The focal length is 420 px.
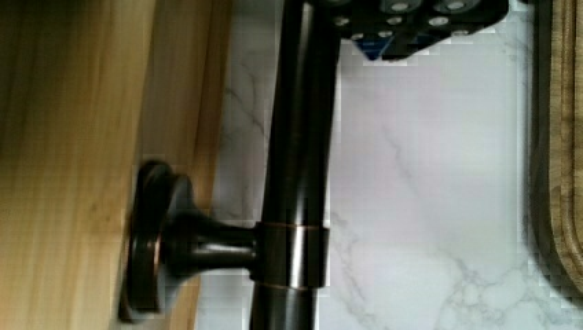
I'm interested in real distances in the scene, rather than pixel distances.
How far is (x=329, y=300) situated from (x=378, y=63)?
13.4cm

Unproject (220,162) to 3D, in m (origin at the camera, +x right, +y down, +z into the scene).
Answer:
(-0.041, 0.001, 0.226)

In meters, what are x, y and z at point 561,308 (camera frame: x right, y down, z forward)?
(0.143, 0.081, 0.231)

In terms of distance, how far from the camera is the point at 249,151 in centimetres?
22.8

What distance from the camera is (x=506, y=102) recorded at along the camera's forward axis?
0.242 m

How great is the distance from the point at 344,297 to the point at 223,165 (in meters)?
0.095

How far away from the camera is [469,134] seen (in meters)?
0.240

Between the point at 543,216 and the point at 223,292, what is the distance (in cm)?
17.4

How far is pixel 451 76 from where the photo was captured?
243 millimetres

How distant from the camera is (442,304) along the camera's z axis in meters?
0.229

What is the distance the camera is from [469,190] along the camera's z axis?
23.6 cm

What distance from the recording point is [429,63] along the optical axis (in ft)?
0.800

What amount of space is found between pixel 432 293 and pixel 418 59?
0.427 ft

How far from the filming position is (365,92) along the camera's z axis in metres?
0.240

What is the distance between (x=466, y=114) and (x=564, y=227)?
0.076 meters

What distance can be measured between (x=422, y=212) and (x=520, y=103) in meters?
0.084

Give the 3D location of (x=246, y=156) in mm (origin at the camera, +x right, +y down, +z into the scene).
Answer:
(-27, -2, 227)

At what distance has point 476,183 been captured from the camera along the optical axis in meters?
0.237
